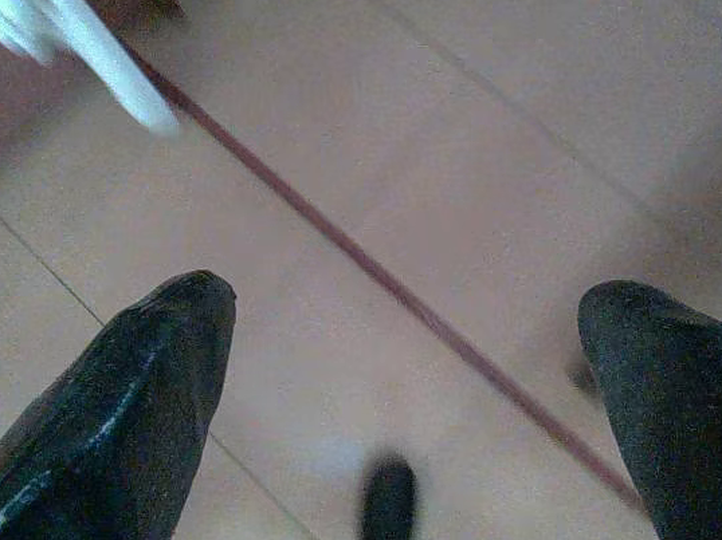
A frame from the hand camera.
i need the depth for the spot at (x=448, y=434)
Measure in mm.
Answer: The spot at (x=448, y=434) sits about 662 mm away.
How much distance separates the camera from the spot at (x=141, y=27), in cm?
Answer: I'd estimate 82.9 cm.
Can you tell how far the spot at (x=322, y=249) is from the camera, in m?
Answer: About 0.722 m.
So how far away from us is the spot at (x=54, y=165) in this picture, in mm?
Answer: I'd estimate 797 mm.
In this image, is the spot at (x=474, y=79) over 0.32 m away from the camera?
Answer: Yes.
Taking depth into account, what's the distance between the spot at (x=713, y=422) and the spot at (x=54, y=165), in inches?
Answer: That's roughly 35.4 in.
